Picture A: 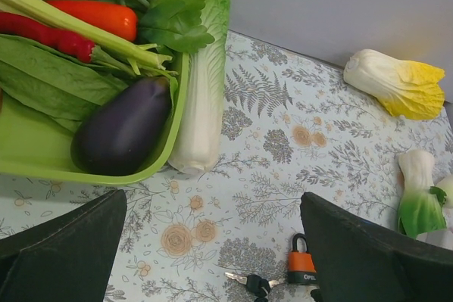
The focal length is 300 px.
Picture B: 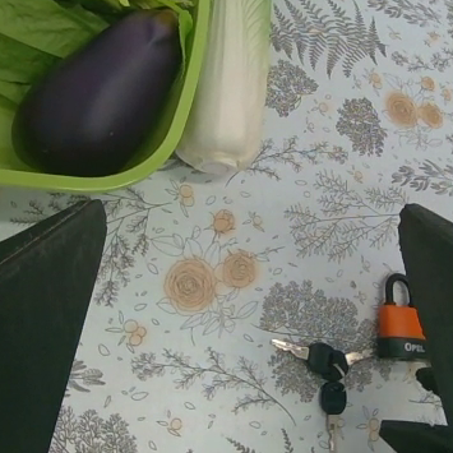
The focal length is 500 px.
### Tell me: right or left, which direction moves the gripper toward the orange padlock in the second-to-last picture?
Right

